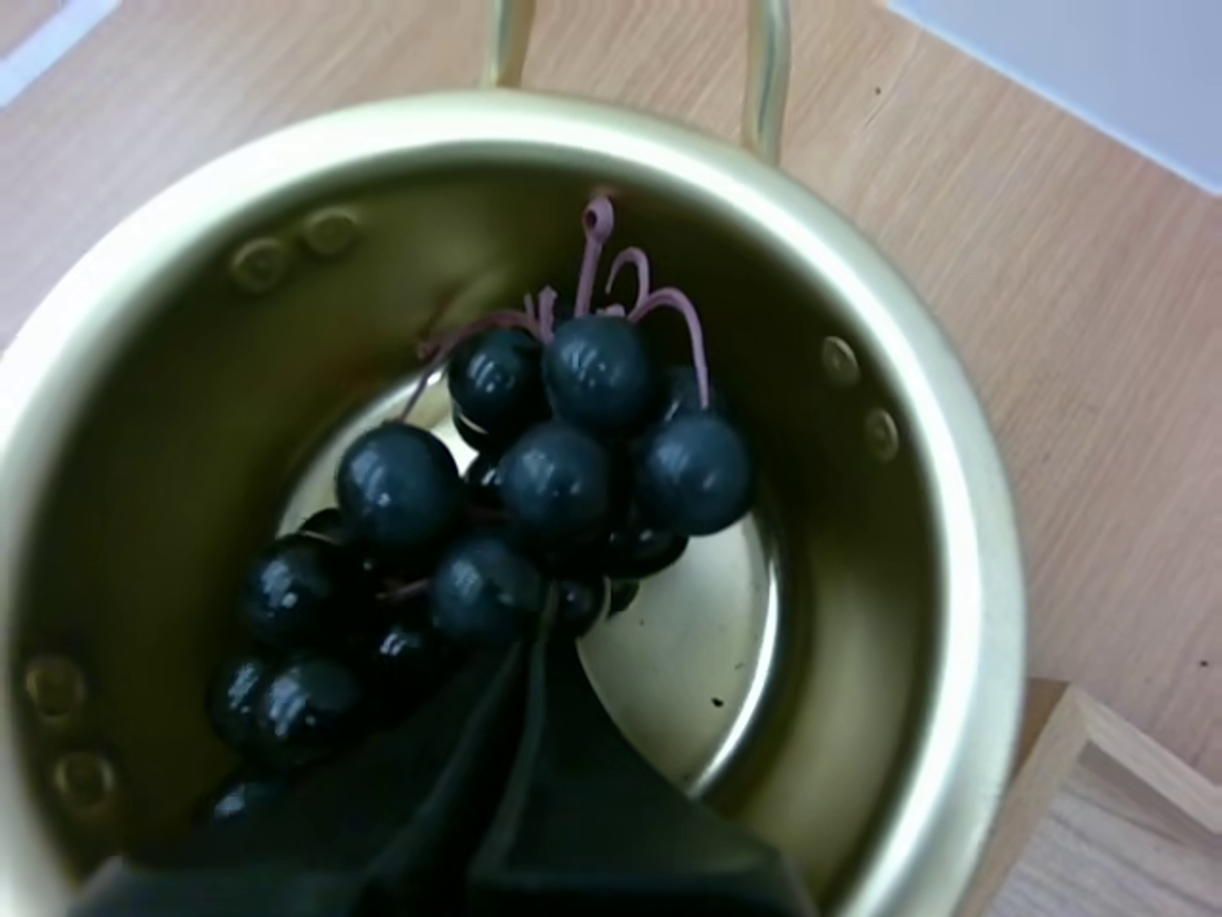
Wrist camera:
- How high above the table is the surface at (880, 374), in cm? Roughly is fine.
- 7 centimetres
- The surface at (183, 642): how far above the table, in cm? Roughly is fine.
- 3 centimetres
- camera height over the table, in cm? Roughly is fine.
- 18 centimetres
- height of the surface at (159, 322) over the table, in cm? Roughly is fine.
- 6 centimetres
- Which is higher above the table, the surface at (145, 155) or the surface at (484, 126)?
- the surface at (484, 126)
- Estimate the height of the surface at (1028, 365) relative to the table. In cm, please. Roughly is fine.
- 0 centimetres
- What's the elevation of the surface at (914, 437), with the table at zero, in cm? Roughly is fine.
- 7 centimetres
